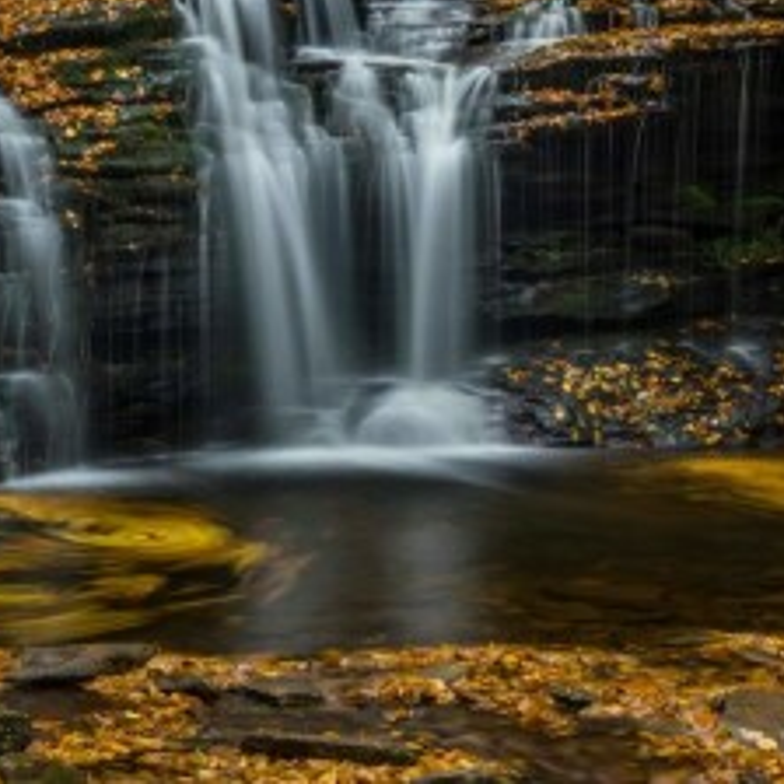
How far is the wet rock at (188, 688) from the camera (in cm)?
592.6
